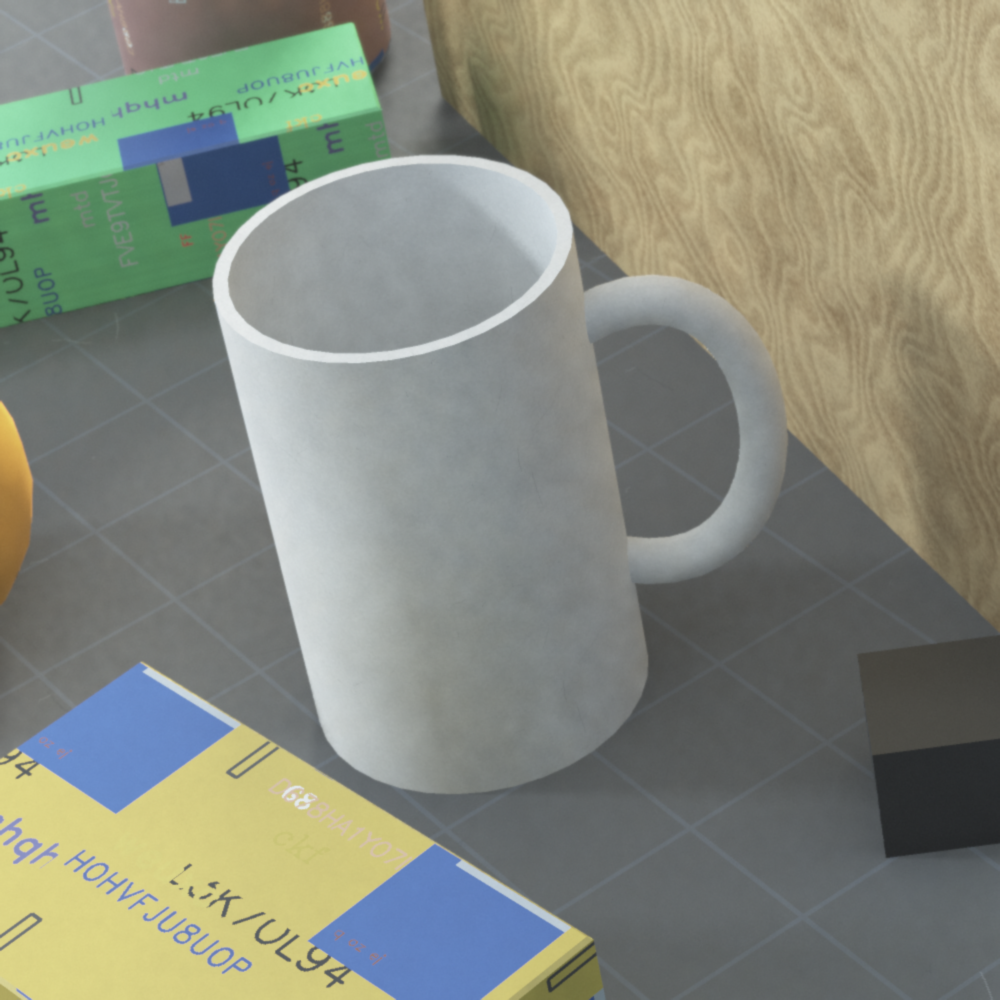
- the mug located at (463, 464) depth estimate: 72.5 centimeters.
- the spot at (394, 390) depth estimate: 71.3 centimeters.
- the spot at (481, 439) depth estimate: 72.4 centimeters.
